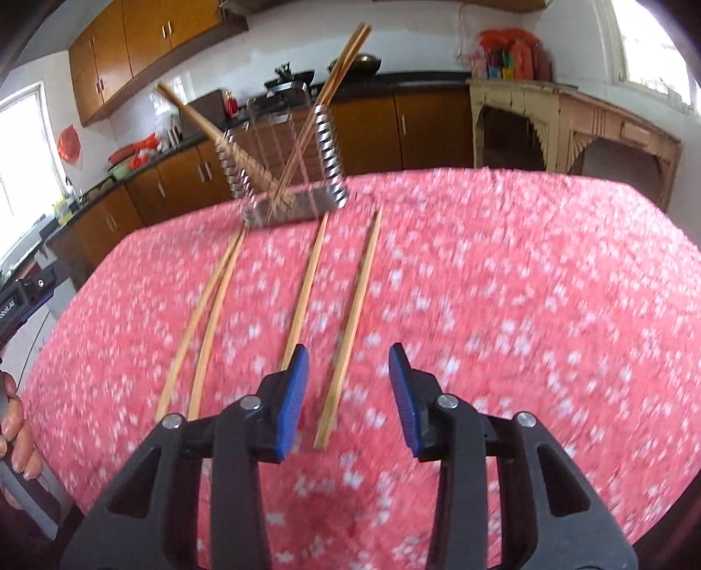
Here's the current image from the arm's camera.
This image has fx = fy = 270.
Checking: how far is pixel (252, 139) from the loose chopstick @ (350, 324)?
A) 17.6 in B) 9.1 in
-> B)
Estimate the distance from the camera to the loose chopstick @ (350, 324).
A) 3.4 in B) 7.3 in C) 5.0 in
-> B)
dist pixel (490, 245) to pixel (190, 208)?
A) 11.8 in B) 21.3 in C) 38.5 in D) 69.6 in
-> D)
